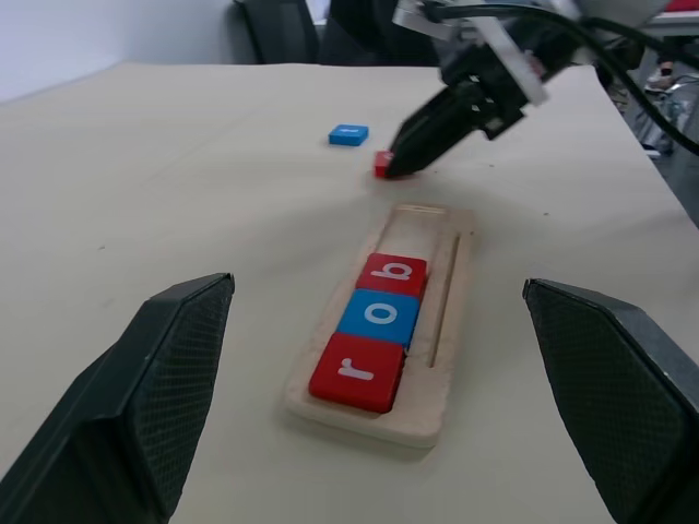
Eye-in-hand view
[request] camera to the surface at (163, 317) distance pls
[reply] about 71 millimetres
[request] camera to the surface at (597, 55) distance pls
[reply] about 238 millimetres
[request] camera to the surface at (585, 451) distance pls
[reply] about 77 millimetres
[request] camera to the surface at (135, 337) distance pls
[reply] about 67 millimetres
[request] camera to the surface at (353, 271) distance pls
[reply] about 237 millimetres
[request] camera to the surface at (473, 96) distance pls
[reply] about 272 millimetres
